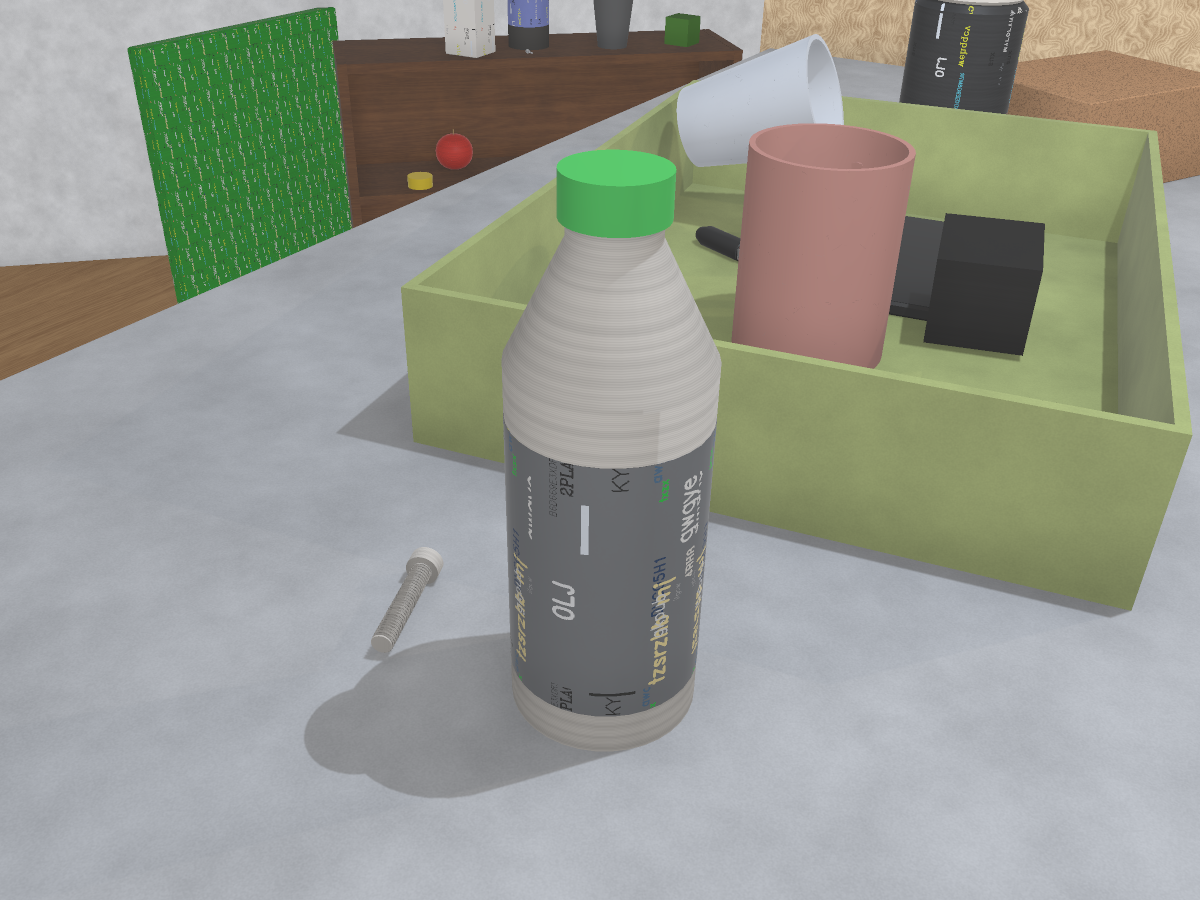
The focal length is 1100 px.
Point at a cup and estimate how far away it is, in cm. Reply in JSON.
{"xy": [758, 101], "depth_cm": 65.6}
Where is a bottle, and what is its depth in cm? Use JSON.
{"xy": [608, 465], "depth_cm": 28.7}
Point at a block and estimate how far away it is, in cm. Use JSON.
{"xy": [985, 283], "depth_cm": 54.9}
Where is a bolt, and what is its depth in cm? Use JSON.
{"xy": [407, 597], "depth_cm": 38.9}
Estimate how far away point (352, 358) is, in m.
0.566
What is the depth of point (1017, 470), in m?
0.395
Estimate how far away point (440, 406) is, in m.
0.481
